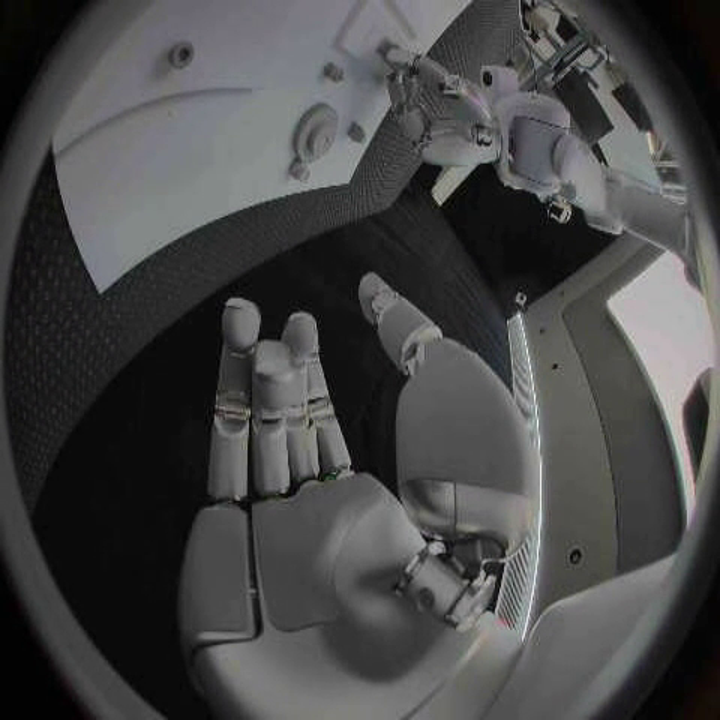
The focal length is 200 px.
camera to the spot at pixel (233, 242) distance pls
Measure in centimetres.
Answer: 22.3 centimetres
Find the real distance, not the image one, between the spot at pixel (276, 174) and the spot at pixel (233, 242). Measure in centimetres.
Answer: 9.0 centimetres
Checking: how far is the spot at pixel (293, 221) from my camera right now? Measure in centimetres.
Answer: 31.0 centimetres
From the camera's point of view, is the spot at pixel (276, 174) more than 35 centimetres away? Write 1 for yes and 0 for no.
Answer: 0
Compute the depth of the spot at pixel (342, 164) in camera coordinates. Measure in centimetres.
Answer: 27.8 centimetres
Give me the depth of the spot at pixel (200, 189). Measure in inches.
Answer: 5.0 inches
